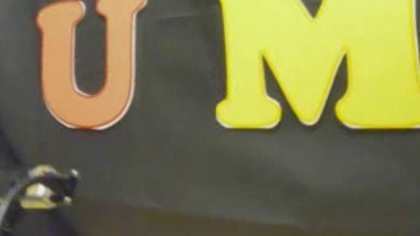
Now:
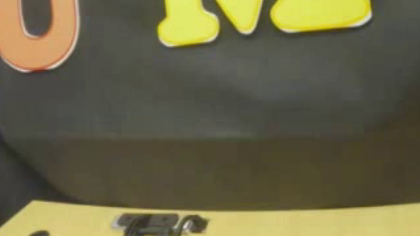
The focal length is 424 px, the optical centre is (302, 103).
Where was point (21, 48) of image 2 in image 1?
[70, 103]
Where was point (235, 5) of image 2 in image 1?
[299, 94]
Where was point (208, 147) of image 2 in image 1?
[256, 230]
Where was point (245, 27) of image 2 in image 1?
[308, 117]
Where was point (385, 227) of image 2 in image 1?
out of view
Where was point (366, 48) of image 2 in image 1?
out of view
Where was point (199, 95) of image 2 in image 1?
[253, 179]
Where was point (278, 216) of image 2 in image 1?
out of view
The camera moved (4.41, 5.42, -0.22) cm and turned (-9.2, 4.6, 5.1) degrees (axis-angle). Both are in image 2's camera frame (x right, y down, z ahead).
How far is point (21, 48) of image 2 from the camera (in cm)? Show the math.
Same point in image 1: (70, 103)
Lens distortion: too large to triangulate
Depth ≈ 74.8 cm
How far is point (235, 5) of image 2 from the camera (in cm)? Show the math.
Same point in image 1: (299, 94)
Lens distortion: too large to triangulate
Depth ≈ 64.3 cm
